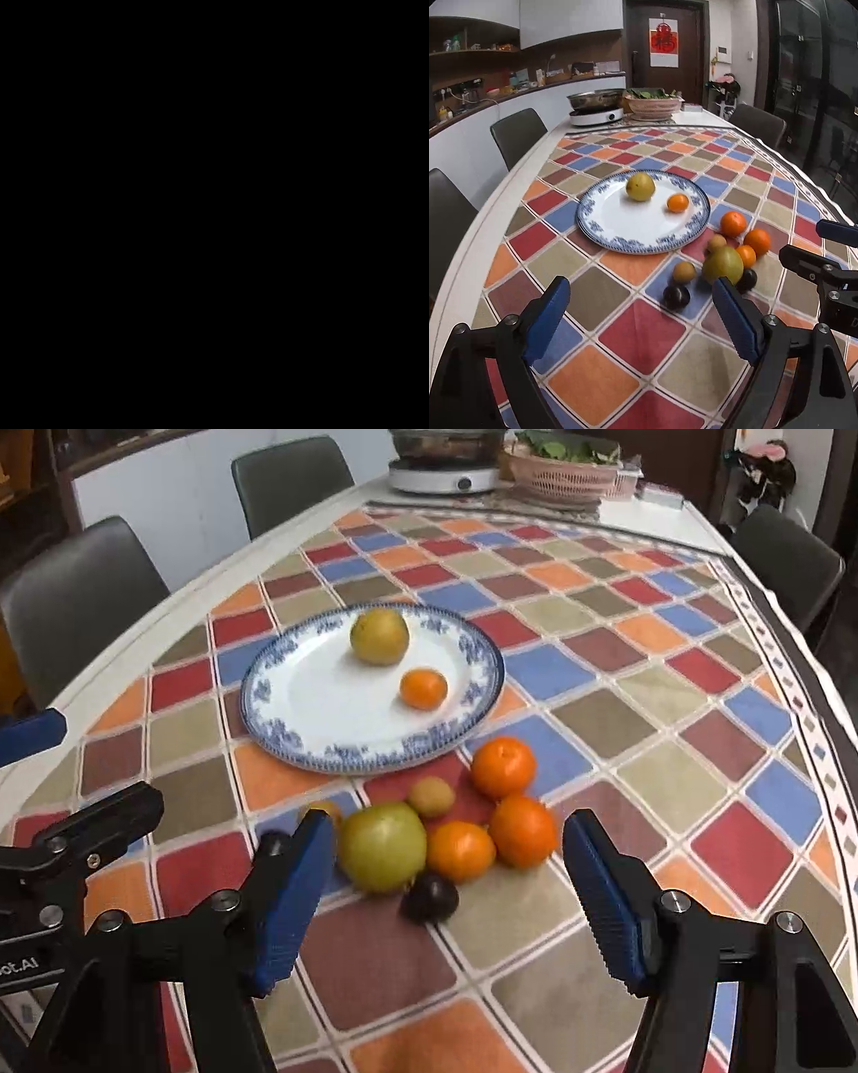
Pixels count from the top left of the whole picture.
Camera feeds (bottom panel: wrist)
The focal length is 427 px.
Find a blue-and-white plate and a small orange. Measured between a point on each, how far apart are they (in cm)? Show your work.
Blue-and-white plate: pixel (278, 723), depth ≈ 30.3 cm
Small orange: pixel (424, 688), depth ≈ 31.1 cm
Difference across the image ≈ 11.4 cm
Depth difference = 31.1 - 30.3 = 0.8 cm
Straight-line distance = √(difference across the image² + depth difference²) = √(11.4² + 0.8²) = 11.4 cm
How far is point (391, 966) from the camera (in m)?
0.18
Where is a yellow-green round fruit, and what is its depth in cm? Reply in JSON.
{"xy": [378, 637], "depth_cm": 33.7}
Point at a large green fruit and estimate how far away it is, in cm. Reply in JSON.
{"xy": [382, 846], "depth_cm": 19.4}
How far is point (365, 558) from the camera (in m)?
0.56
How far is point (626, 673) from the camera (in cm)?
36.8
